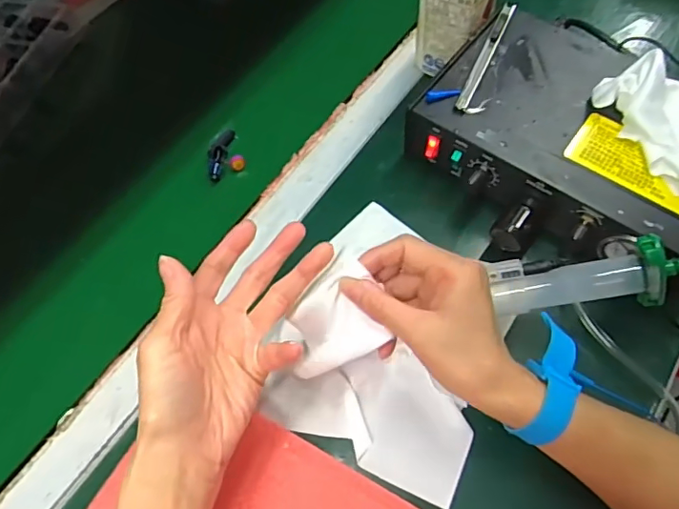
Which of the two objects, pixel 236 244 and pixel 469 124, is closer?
pixel 236 244

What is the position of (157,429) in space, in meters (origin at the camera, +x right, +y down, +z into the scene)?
(-0.087, 0.084, 0.260)

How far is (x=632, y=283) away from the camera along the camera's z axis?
339mm

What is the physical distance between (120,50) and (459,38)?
0.496 m

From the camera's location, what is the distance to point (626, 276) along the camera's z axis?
34.3 cm

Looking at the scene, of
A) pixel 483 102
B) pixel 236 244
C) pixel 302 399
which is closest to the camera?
pixel 236 244

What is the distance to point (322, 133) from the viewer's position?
482 mm

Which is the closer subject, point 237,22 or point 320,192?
point 320,192

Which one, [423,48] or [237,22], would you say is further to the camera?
[237,22]

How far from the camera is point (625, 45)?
48.8 centimetres

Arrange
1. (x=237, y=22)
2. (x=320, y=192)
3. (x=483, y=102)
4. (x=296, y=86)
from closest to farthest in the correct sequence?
(x=483, y=102)
(x=320, y=192)
(x=296, y=86)
(x=237, y=22)

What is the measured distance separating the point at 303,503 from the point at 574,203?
271mm

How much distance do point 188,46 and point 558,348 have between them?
625 mm

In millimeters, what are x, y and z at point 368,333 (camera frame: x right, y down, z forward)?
(17, 47, 314)

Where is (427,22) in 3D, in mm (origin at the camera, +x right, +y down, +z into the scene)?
(77, -202, 458)

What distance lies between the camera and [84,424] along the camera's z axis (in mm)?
376

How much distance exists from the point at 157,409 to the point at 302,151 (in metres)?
0.276

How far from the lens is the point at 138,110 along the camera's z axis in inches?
30.19

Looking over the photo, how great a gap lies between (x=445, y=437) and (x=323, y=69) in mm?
359

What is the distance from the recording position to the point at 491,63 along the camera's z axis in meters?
0.424

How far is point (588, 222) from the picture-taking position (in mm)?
366

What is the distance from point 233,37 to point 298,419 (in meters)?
0.533

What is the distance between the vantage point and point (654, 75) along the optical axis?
0.368m
